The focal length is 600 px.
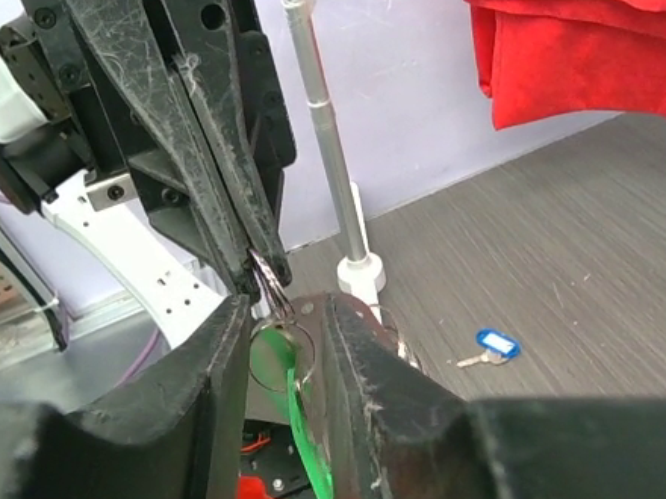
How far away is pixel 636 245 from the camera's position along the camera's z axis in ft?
2.254

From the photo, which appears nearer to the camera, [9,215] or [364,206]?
[9,215]

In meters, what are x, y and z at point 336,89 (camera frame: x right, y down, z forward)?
(0.004, -0.212, 0.787)

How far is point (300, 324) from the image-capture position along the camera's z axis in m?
0.154

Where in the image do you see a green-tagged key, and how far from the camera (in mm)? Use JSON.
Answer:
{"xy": [282, 360], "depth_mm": 157}

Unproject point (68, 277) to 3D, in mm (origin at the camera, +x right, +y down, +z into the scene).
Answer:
(-375, 40, 819)

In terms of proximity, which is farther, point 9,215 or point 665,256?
point 9,215

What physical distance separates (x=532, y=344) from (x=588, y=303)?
0.259 ft

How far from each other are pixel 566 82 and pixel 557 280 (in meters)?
0.216

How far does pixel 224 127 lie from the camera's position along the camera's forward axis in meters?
0.159

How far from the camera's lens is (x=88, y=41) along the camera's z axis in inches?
6.36

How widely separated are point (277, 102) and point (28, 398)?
71.2cm

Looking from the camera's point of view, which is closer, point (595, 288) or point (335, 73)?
point (595, 288)

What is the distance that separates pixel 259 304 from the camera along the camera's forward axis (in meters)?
0.156

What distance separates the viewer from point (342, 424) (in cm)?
9.3

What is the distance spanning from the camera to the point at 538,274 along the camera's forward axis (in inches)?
27.32

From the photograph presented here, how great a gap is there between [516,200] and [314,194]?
0.901 feet

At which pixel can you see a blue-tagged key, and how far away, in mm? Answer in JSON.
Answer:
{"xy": [491, 348], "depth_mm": 633}

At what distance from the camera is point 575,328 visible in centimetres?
62.7
